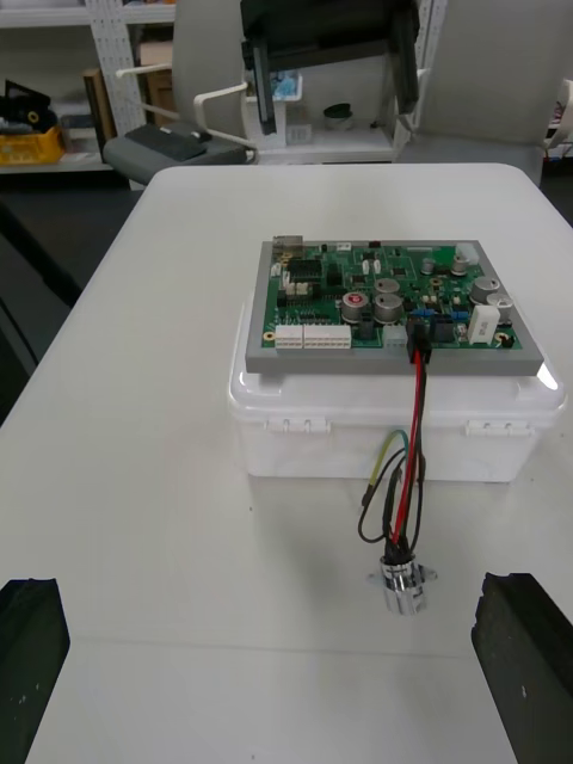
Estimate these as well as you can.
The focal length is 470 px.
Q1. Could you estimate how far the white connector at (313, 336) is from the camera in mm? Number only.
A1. 308

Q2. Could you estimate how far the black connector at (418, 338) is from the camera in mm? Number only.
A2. 301

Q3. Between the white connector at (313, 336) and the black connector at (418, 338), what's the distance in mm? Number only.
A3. 68

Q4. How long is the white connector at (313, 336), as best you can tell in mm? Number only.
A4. 30

